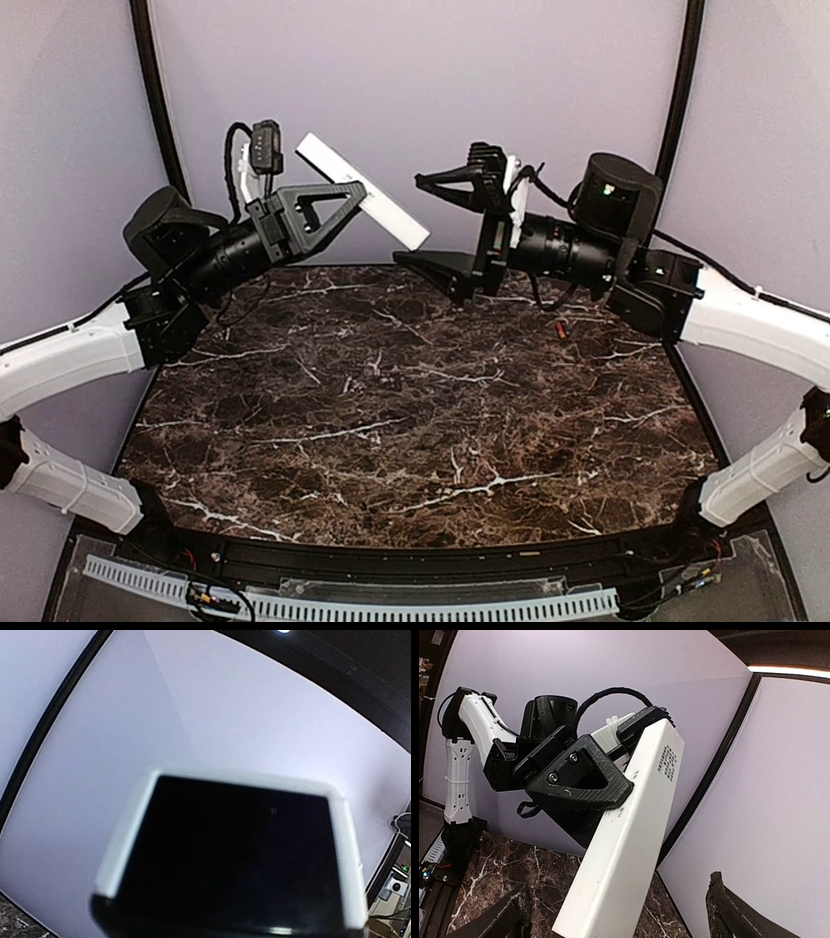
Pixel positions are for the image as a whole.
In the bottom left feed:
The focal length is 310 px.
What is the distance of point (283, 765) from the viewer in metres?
0.762

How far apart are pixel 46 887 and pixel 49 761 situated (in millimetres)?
356

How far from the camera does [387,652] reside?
214.9 centimetres

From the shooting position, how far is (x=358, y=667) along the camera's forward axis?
8.240 feet

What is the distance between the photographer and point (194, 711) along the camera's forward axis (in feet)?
2.562

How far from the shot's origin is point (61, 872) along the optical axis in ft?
2.495

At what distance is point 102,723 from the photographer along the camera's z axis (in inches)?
31.11

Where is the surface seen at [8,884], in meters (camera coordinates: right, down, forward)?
(-0.599, 0.293, 0.761)

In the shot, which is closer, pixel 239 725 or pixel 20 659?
pixel 20 659

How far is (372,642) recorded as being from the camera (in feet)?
7.102

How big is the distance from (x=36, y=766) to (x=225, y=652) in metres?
0.614

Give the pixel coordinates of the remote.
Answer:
(227, 861)

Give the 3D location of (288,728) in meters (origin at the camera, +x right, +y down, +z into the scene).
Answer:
(0.213, -0.147, 0.767)

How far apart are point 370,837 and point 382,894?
0.165m

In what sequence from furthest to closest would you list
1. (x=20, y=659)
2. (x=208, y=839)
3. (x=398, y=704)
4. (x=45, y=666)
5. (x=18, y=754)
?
(x=398, y=704) > (x=18, y=754) > (x=45, y=666) > (x=20, y=659) > (x=208, y=839)

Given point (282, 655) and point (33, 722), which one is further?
point (282, 655)

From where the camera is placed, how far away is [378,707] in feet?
9.166

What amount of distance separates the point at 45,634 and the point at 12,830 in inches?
21.75
